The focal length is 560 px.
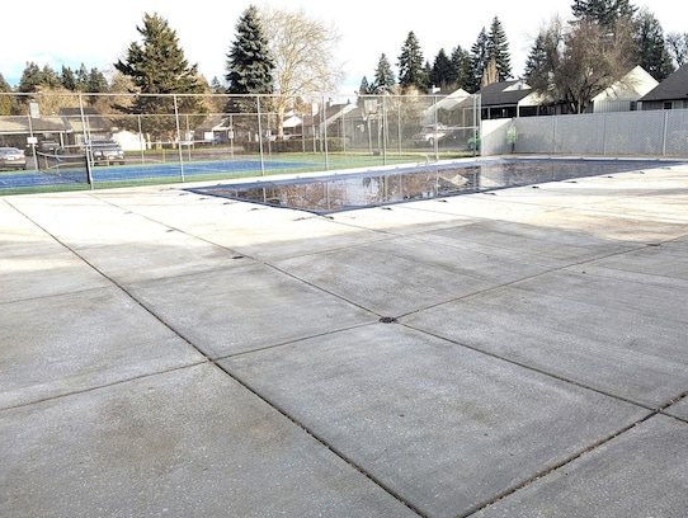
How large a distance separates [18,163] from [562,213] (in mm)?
24301

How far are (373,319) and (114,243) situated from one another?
4822 mm

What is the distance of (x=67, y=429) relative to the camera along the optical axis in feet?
9.42

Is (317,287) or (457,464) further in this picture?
(317,287)

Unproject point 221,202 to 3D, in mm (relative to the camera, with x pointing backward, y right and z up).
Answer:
(-11850, -2601, 1201)

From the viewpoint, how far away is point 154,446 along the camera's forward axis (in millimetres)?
2699

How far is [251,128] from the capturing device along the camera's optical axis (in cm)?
2617

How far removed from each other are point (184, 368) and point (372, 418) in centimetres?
134

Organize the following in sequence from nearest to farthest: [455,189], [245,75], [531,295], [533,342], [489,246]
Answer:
[533,342], [531,295], [489,246], [455,189], [245,75]

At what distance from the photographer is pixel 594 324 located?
4.16 metres

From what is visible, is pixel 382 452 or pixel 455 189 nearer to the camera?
pixel 382 452

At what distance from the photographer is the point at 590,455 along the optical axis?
2535mm

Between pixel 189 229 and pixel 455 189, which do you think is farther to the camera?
pixel 455 189

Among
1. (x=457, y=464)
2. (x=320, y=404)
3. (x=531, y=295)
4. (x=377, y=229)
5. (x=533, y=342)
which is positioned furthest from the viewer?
(x=377, y=229)

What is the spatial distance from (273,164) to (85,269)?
58.8ft

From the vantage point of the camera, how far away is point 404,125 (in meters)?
26.0

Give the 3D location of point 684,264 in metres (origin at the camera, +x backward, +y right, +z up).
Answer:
(-5.75, 3.44, -0.05)

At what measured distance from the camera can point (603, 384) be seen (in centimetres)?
322

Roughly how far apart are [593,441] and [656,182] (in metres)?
12.4

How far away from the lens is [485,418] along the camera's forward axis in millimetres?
2894

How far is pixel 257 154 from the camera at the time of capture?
24.8 metres

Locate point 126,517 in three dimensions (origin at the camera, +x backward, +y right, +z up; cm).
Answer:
(-219, -85, -100)

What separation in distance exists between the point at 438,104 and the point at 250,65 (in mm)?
19519
